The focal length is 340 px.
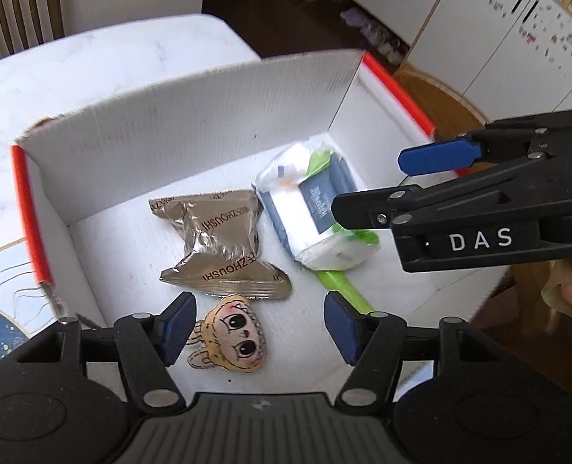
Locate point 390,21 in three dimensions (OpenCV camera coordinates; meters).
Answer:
(0.661, -1.265, 1.688)

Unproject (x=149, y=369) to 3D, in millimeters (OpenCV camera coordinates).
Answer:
(-32, 33, 70)

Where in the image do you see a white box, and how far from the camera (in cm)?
[192, 135], 24.4 cm

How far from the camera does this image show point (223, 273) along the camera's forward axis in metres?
0.225

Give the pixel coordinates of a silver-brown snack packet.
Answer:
(219, 247)

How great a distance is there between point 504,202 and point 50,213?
0.804 ft

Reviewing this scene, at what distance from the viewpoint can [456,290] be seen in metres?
0.248

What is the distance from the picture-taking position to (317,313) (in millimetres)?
265

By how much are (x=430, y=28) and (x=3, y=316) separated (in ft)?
6.713

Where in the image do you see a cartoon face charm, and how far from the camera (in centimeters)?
[233,337], 21.0 centimeters

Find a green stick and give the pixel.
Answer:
[343,286]

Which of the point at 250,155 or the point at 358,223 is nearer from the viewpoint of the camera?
the point at 358,223

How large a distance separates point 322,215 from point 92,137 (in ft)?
0.565

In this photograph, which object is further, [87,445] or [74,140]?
[74,140]

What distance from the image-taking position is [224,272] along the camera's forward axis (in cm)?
22.6

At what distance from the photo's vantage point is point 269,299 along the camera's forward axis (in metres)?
0.259

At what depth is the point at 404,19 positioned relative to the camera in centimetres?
159.7

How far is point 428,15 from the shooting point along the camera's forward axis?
4.802ft

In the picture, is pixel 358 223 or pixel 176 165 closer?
pixel 358 223

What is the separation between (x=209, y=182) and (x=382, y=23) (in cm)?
213.7

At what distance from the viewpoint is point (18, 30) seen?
2.102ft
